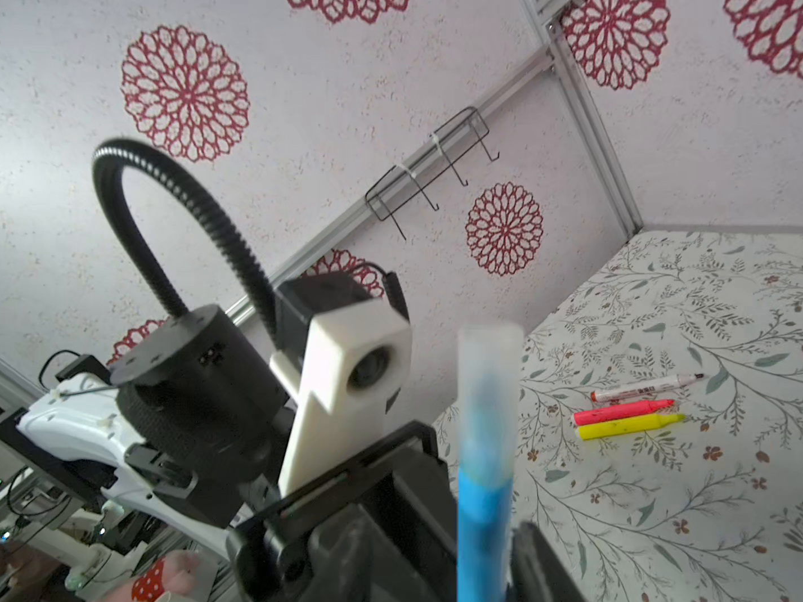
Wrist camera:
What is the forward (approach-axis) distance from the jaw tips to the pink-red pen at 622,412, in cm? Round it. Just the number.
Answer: 31
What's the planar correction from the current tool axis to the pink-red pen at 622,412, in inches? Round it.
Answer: right: 9 and down: 8
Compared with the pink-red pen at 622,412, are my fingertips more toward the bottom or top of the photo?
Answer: bottom
